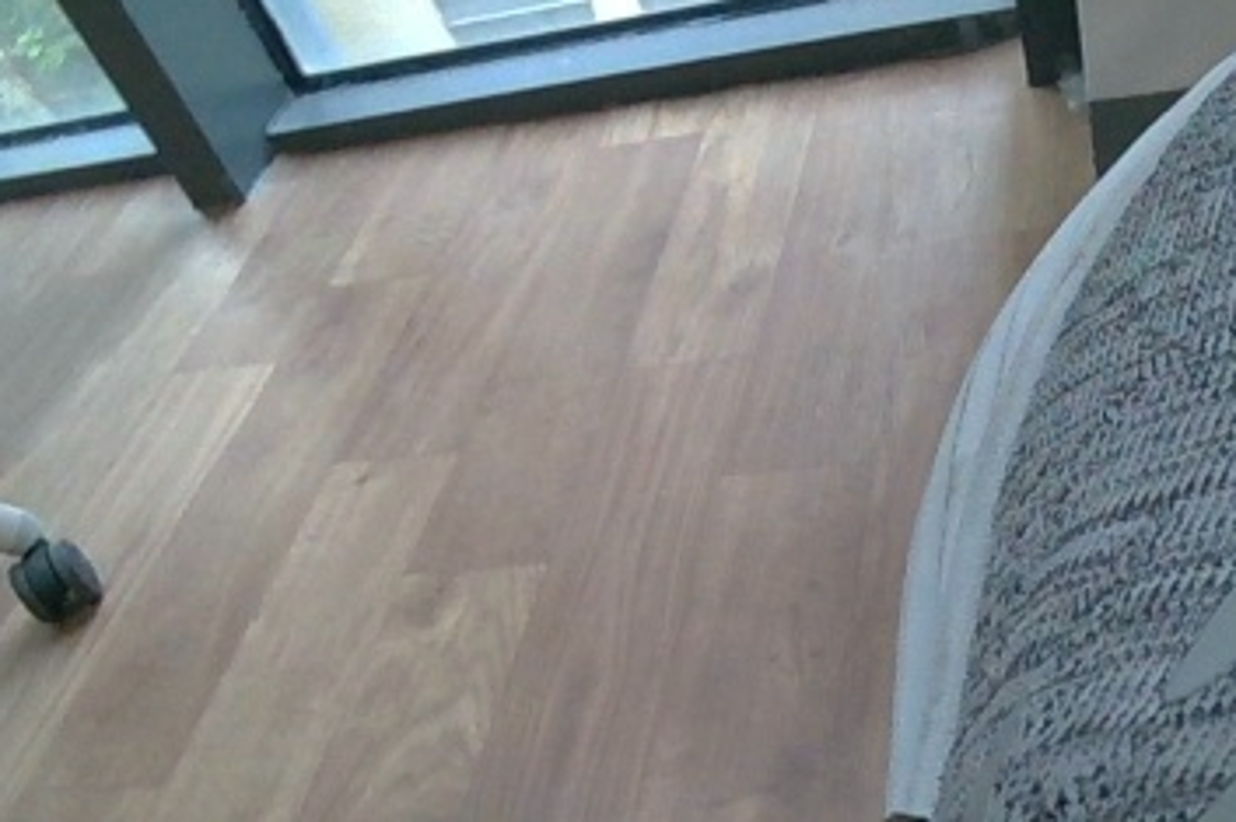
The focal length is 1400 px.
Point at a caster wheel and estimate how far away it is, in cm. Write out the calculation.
Position in the image: (57, 582)
Endpoints: (27, 553), (89, 615)
Size in the image = sqrt((89 - 27)**2 + (615 - 553)**2) = 88 px
Actual size ~ 6.3 cm
Depth = focal length * actual size / size in the image = 1400 * 6.3 / 88 = 100.2 cm
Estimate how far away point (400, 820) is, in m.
0.801
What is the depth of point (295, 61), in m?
1.536
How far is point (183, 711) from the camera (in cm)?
91.7
